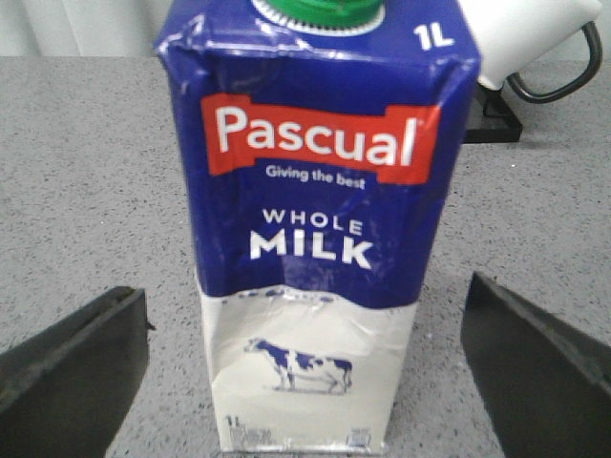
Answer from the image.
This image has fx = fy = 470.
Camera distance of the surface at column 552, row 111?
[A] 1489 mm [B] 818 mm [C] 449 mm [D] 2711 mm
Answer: C
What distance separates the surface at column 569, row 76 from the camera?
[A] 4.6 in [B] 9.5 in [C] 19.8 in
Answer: C
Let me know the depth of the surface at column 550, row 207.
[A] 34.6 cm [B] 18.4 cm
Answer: A
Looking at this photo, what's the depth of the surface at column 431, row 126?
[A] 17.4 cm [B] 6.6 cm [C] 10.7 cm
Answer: C
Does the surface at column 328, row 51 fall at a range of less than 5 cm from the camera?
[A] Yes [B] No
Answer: B
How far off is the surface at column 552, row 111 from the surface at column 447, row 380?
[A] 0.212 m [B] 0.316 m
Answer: B
